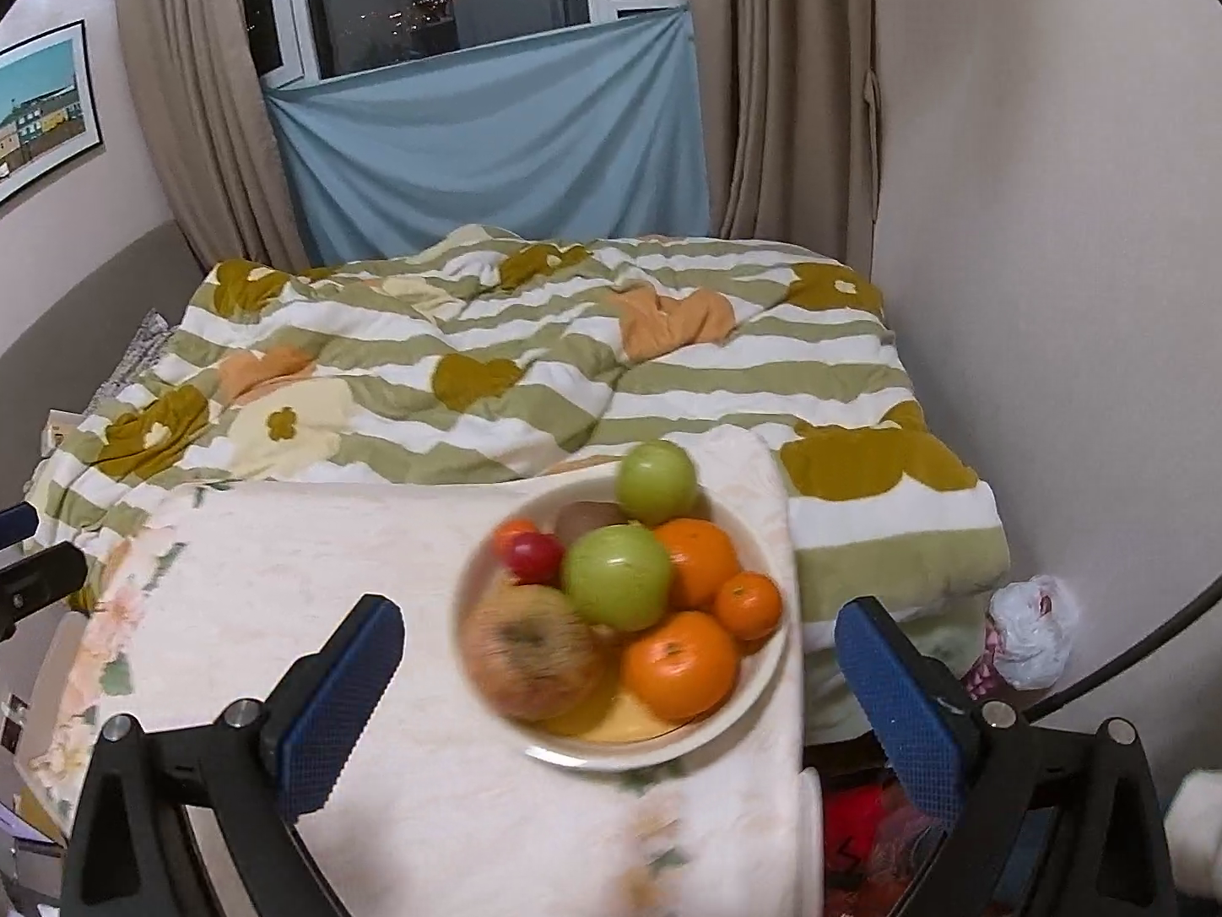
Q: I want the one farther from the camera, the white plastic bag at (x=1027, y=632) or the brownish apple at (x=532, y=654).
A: The white plastic bag
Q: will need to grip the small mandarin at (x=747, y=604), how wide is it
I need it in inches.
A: Roughly 1.4 inches
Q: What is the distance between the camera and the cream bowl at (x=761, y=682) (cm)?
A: Roughly 24.1 centimeters
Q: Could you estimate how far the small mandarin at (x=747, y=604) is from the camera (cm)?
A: Roughly 25.5 centimeters
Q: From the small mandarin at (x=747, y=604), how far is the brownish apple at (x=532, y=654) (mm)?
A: Roughly 112 millimeters
